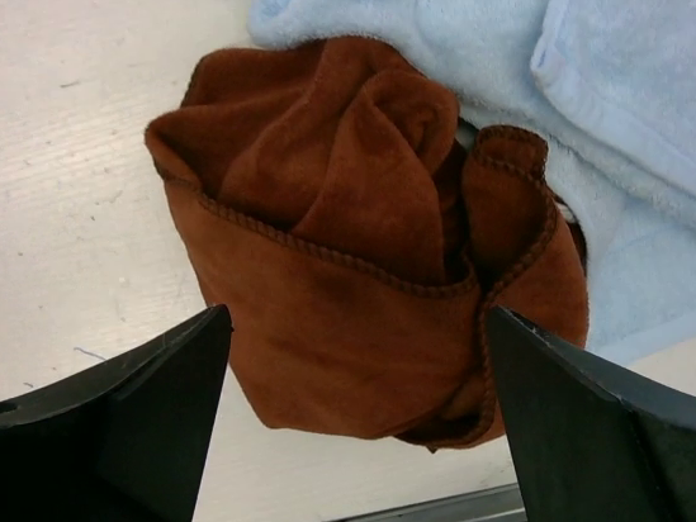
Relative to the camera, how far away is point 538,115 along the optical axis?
192 mm

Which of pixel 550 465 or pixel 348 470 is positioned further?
pixel 348 470

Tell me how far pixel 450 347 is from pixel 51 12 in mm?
242

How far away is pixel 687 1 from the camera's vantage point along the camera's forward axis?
0.184 meters

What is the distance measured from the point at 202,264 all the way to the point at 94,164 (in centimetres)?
8.6

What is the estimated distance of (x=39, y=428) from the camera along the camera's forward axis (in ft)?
0.206

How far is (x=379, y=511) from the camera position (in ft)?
0.969

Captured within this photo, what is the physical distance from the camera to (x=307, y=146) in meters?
0.196

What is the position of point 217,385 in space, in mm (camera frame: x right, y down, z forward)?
(-36, 34, 137)

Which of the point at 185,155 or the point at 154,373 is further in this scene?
the point at 185,155

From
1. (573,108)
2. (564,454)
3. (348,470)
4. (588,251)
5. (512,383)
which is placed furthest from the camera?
(348,470)

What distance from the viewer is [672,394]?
8.2cm

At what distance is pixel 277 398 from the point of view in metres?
0.242

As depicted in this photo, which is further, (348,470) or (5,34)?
(348,470)

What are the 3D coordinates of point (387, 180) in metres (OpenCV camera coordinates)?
(0.015, -0.031, 0.191)

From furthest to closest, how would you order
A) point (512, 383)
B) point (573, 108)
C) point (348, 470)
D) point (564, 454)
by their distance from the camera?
point (348, 470) > point (573, 108) > point (512, 383) > point (564, 454)

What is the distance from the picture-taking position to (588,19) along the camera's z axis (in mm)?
176

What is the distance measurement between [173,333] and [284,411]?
0.138 m

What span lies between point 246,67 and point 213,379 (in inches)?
5.87

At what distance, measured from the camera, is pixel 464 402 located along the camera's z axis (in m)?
0.220

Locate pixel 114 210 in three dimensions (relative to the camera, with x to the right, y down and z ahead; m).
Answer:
(-0.121, -0.026, 0.260)

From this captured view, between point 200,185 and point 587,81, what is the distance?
16.7 cm

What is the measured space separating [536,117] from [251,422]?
0.713ft
